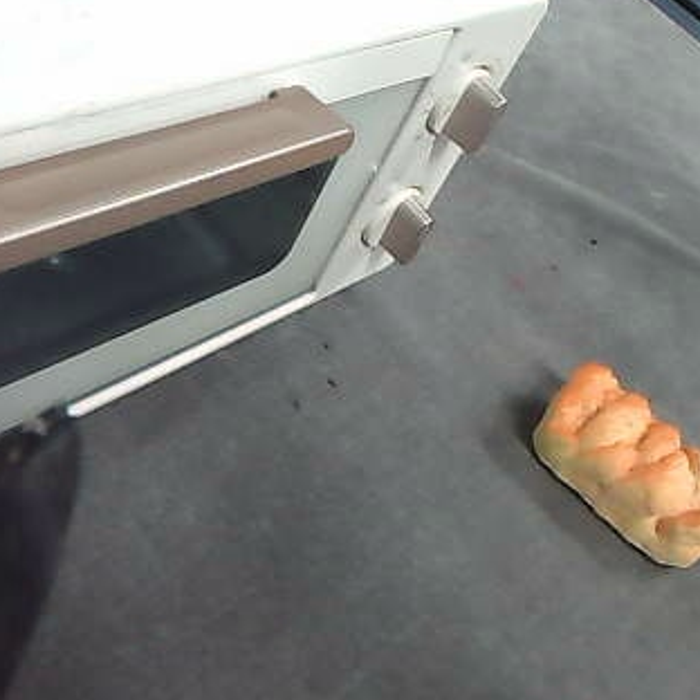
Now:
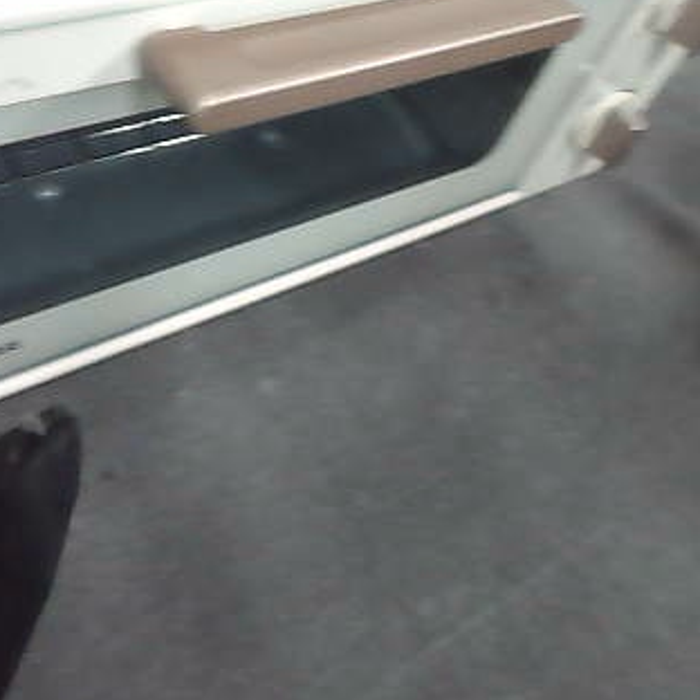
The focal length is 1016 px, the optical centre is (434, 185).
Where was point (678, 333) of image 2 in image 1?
[480, 416]
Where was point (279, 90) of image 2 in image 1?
[38, 234]
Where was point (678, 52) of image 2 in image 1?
[456, 150]
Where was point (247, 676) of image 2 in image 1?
out of view
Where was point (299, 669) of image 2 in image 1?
out of view
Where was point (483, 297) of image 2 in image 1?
[286, 400]
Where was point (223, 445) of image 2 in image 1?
hidden
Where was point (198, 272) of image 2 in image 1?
out of view
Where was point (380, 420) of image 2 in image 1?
[181, 542]
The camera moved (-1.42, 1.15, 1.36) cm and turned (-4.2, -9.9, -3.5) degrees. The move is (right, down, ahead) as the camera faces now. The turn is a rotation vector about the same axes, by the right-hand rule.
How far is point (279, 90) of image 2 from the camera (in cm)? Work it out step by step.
In image 1: (38, 234)
Lens distortion: small
Without the rotation = (38, 234) rotated by (4.2, 9.9, 3.5) degrees = (229, 141)
Disparity in y = 141 − 90 = 51 px
Pixels from centre = 141 − 185 = -44 px
Depth = (focal length × move down − pixels from centre × move ahead) ÷ disparity = (1016 × 1.15 − (-44) × 1.36) ÷ 51 = (1168.4 − (-59.84)) ÷ 51 = 1228.24 ÷ 51 = 24.1 cm
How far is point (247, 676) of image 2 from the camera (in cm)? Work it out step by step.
In image 1: out of view, so can't triangulate
Depth by eye ≈ 33.8 cm
